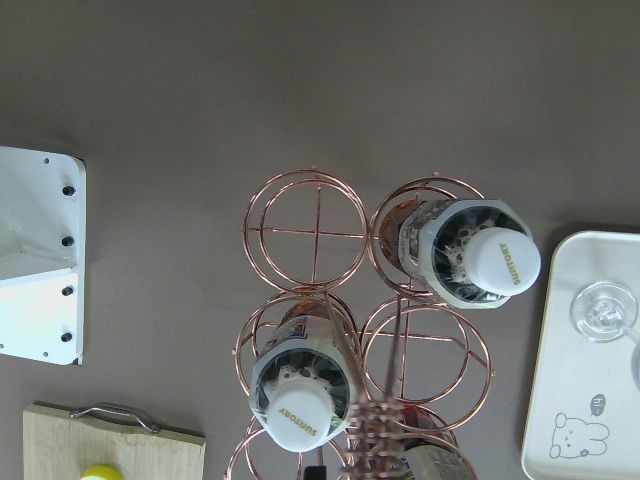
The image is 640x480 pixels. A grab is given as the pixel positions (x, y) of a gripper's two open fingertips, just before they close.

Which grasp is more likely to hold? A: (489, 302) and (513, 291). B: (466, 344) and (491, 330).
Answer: B

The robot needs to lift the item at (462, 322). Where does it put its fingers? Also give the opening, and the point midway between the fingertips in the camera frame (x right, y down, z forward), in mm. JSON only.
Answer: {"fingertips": [[469, 344], [492, 334]], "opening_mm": 27, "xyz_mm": [178, 107, 517]}

